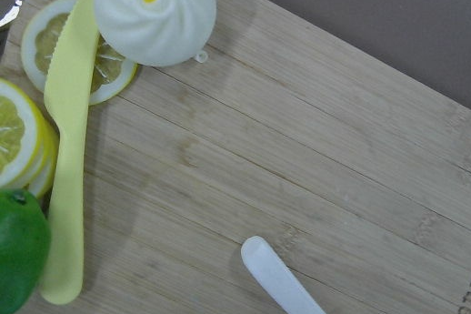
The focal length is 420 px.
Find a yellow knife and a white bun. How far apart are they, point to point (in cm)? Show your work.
Yellow knife: pixel (68, 167), depth ≈ 21.7 cm
White bun: pixel (156, 5), depth ≈ 19.0 cm
Gap in the image plane ≈ 9.3 cm
Depth gap = 21.7 − 19.0 = 2.7 cm
Straight-line distance = √(gap in the image plane² + depth gap²) = √(9.3² + 2.7²) = 9.7 cm
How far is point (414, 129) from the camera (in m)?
0.247
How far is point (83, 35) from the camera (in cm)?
21.7
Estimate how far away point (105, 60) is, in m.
0.222
